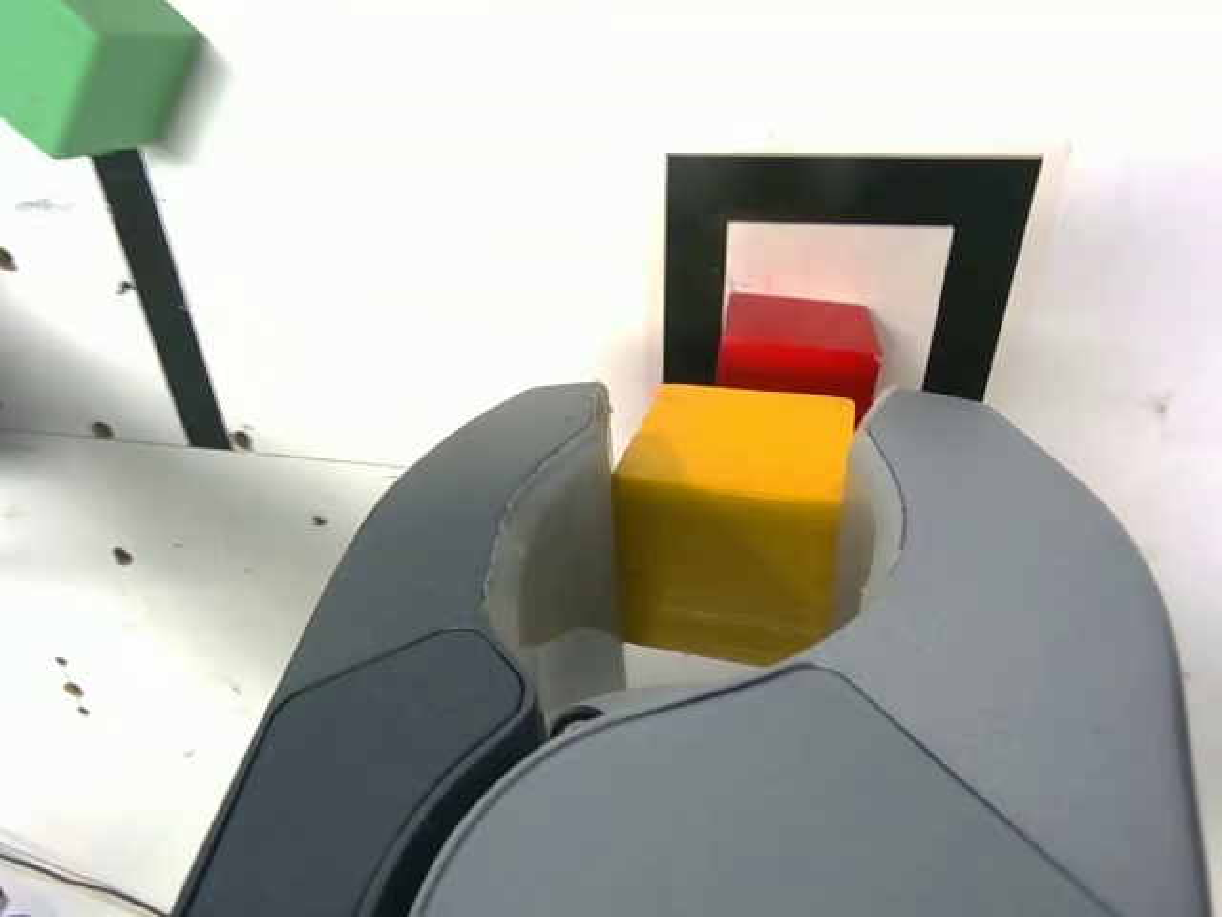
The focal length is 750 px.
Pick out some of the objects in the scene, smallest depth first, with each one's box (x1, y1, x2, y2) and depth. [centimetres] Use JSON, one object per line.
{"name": "green cube", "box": [0, 0, 202, 159], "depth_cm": 19.0}
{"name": "red cube", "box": [716, 292, 882, 422], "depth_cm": 19.0}

